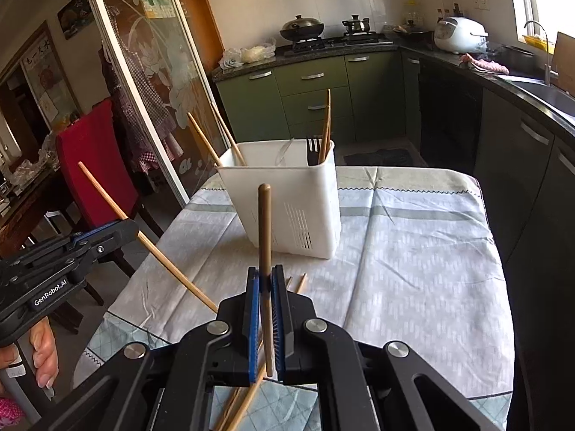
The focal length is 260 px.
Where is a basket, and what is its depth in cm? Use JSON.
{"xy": [306, 222], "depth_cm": 32.4}
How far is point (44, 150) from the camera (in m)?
1.37
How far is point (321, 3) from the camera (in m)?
1.55
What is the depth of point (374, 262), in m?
0.33
